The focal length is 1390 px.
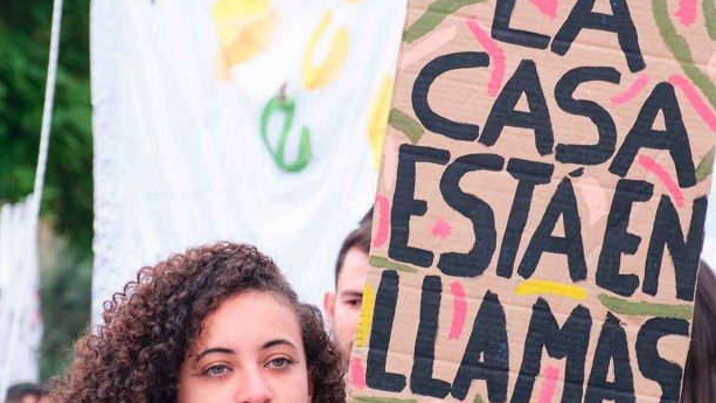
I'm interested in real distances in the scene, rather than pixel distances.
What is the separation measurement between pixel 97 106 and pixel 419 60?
2200 millimetres

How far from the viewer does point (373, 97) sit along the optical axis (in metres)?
4.09

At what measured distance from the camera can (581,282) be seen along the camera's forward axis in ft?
7.61

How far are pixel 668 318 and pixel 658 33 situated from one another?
0.48 m

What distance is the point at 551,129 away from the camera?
234cm

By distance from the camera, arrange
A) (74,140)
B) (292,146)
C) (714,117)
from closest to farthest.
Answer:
(714,117) → (292,146) → (74,140)

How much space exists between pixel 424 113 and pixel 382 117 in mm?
1733

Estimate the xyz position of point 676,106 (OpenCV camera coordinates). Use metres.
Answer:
(0.54, -0.16, 2.32)

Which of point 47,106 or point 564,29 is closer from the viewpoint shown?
point 564,29

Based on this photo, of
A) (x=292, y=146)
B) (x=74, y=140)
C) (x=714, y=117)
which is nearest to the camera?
(x=714, y=117)

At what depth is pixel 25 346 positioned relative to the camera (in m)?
8.34

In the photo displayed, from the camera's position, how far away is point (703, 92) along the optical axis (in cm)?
232

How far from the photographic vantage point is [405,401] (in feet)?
7.63

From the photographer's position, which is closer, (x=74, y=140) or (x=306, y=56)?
(x=306, y=56)

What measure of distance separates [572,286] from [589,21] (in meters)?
0.45

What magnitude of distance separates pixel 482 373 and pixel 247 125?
79.1 inches

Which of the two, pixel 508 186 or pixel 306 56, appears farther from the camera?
pixel 306 56

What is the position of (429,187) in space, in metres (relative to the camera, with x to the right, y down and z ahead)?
(0.12, -0.02, 2.33)

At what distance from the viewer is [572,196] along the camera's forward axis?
233 cm

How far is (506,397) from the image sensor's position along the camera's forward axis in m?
2.31

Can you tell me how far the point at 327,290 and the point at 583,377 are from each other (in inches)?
75.6

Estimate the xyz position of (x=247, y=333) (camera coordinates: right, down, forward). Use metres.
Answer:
(-0.20, 0.24, 2.48)

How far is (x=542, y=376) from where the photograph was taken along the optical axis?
2.31 m
